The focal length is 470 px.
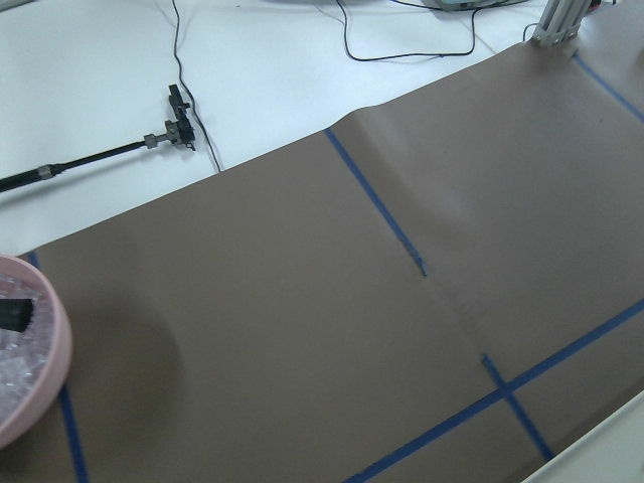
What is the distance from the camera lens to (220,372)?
1.606ft

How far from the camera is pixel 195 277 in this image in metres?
0.54

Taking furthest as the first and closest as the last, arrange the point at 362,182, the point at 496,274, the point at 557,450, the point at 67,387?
the point at 362,182 > the point at 496,274 > the point at 67,387 > the point at 557,450

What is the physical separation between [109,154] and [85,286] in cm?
19.5

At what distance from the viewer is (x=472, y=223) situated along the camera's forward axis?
0.57 meters

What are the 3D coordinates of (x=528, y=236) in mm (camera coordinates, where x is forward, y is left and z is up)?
(566, -251, 8)

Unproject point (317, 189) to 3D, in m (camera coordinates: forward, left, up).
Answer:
(0.599, 0.006, 0.069)

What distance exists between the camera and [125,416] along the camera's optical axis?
470 millimetres

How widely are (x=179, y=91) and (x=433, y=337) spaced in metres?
0.51

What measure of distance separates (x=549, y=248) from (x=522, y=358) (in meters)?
0.15

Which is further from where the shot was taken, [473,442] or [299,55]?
[299,55]

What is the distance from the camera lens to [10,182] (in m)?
0.59

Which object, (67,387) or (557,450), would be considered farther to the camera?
(67,387)

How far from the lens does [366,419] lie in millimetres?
468

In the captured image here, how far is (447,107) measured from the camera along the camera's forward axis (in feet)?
2.19

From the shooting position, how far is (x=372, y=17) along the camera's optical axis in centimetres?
78.0

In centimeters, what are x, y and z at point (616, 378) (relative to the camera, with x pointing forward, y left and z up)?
(48.6, -30.8, -14.2)

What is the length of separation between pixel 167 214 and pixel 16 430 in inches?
10.89

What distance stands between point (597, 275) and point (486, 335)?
0.16 meters

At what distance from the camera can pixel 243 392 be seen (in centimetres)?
48.0

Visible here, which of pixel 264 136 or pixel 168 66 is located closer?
pixel 264 136

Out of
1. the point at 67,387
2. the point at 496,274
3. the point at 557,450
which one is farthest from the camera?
the point at 496,274

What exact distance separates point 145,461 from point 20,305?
19.2cm
